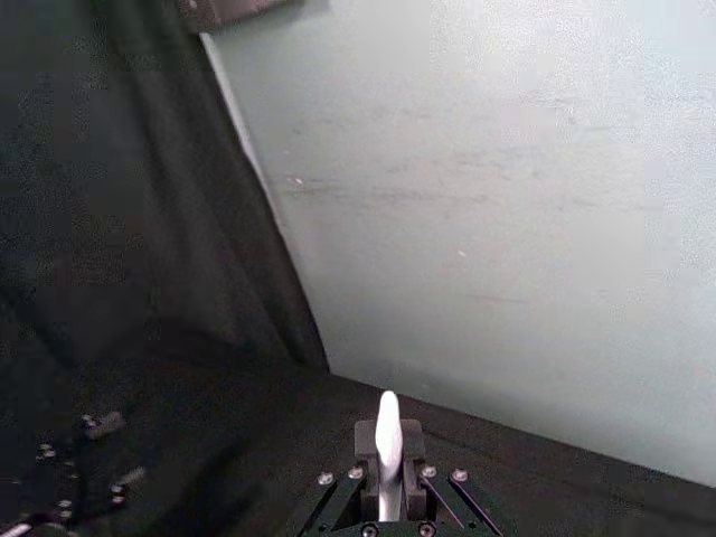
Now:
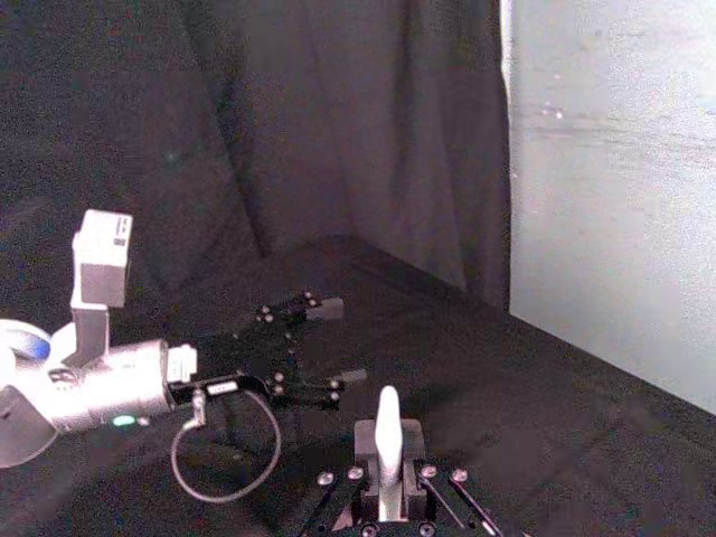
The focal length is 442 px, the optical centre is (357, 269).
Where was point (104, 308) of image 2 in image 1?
out of view
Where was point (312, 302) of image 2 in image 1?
[91, 423]
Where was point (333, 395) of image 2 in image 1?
[116, 499]
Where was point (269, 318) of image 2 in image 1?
[50, 453]
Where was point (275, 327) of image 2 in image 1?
[58, 459]
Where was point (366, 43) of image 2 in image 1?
[113, 153]
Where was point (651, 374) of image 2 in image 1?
[426, 358]
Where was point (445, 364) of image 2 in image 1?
[237, 425]
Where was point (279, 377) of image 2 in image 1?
[65, 503]
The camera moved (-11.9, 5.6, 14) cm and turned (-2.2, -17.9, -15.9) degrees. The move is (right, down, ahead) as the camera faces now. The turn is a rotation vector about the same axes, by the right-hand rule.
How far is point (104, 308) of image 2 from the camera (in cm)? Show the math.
Match in image 1: out of view, so can't triangulate
Estimated depth ≈ 25.9 cm
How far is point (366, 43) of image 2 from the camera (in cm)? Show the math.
Match in image 1: (113, 153)
Lens distortion: small
With the camera's turn undone = (113, 153) rotated by (2.2, 17.9, 15.9) degrees = (306, 108)
Disparity in y = 108 - 43 = 65 px
Pixels from centre = 108 - 269 = -161 px
Depth = (focal length · move down - pixels from centre · move ahead) / disparity = (442 · 5.6 - (-161) · 14) / 65 = (2475.2 - (-2254)) / 65 = 4729.2 / 65 = 72.8 cm
